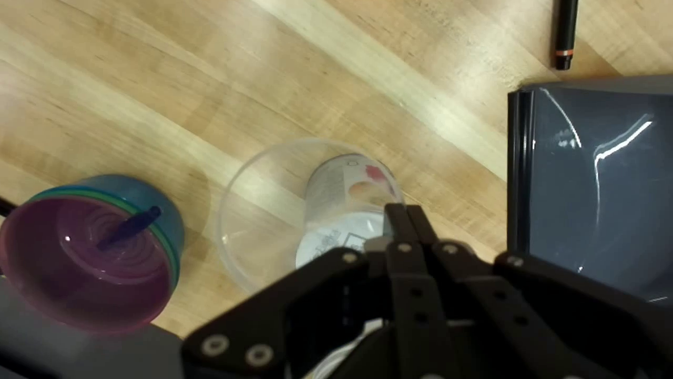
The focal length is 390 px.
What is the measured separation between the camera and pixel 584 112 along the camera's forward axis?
10.74 inches

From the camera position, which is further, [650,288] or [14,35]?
[650,288]

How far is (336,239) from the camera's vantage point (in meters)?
0.220

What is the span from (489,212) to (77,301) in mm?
342

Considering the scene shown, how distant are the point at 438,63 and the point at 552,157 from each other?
0.113 metres

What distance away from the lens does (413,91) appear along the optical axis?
0.907 feet

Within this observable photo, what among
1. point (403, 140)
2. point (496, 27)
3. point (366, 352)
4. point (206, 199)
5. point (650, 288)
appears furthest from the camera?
point (650, 288)

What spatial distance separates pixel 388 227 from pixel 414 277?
0.167ft

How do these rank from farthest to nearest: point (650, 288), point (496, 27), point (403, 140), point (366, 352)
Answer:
point (650, 288)
point (403, 140)
point (496, 27)
point (366, 352)

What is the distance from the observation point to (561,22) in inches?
9.70

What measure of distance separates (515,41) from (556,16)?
1.11 inches

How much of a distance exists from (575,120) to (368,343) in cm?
26.2

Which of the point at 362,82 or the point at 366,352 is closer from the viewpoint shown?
the point at 366,352

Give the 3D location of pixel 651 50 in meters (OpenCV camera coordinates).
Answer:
(0.214, -0.095, 0.263)

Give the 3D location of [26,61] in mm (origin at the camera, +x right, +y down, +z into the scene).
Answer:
(-217, -90, 270)

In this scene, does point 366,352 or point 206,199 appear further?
point 206,199

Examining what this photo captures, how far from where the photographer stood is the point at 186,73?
272 mm

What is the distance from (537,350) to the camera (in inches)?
2.99

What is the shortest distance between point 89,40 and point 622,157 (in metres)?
0.390

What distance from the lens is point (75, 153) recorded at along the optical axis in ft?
0.988

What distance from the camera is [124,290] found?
326mm

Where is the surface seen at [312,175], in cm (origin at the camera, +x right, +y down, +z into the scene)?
(-1.9, -1.1, 30.4)

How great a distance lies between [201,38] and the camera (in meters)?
0.261
